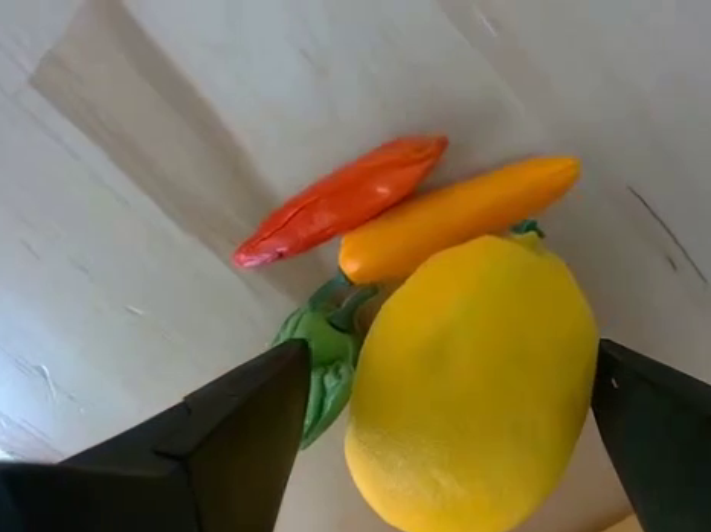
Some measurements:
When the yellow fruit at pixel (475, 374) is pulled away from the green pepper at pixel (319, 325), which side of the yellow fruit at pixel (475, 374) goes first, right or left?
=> right
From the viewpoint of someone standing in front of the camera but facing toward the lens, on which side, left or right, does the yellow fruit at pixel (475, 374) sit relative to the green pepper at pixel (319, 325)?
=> left
